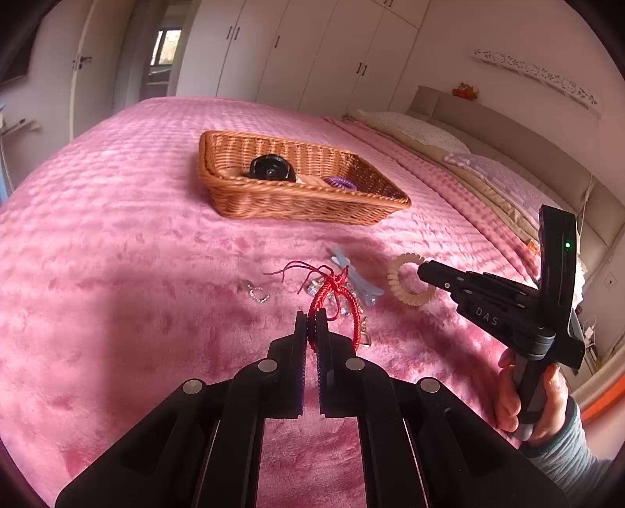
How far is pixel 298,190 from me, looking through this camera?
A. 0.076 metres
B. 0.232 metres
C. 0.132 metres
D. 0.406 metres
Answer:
B
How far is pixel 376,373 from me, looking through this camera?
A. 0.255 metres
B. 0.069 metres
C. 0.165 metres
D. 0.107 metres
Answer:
B
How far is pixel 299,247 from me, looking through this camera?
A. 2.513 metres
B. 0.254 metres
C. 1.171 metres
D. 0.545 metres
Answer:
B
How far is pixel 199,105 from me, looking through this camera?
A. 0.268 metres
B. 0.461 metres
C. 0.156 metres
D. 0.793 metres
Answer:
D
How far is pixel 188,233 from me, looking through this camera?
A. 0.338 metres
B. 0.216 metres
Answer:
B
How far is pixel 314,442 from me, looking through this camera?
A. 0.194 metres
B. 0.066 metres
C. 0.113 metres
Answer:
C
